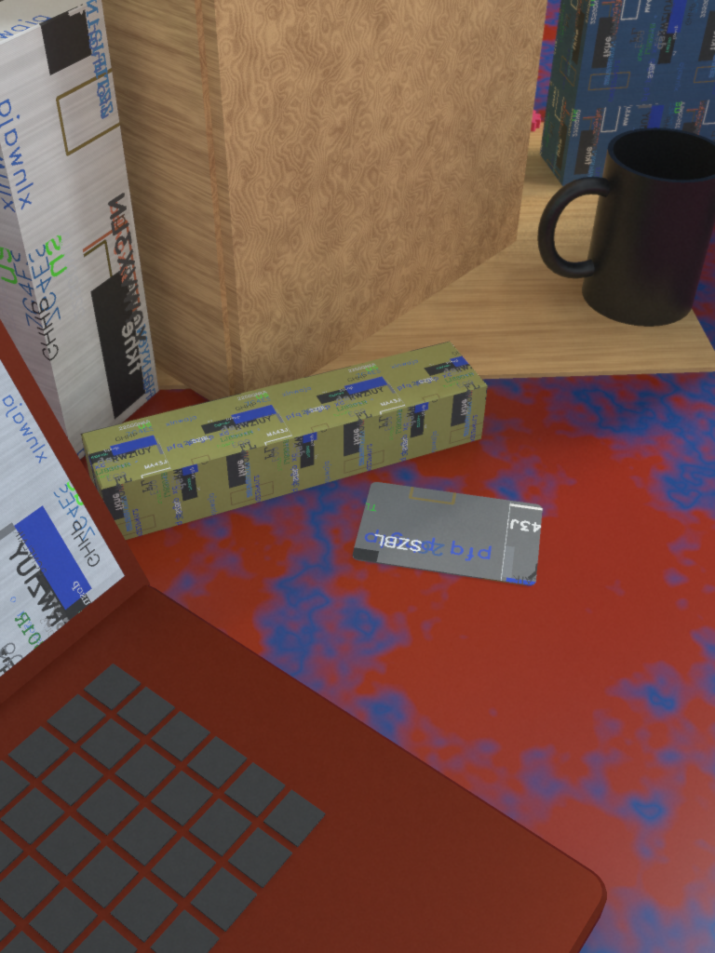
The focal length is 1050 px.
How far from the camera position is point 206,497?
19.81 inches

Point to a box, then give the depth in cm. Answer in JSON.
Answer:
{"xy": [284, 437], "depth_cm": 50.0}

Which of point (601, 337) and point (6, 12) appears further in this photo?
point (601, 337)

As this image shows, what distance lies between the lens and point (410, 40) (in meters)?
0.52

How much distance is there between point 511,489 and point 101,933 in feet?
0.93

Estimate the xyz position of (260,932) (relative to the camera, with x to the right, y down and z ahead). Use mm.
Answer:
(-33, 153, 352)

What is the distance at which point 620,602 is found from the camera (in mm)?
476

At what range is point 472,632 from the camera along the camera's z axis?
462 mm

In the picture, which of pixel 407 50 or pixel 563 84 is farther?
pixel 563 84

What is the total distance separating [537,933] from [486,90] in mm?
443

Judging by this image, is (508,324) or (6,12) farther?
(508,324)

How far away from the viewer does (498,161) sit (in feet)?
2.10

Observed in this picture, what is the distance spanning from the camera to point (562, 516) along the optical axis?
1.693 feet

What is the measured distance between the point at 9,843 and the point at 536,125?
2.187 feet

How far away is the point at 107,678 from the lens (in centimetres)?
42.6

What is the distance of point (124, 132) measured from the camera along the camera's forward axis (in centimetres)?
50.0

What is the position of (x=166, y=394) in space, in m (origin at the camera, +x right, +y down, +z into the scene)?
(-0.106, -0.046, 0.583)

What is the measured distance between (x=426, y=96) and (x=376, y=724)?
32.8cm
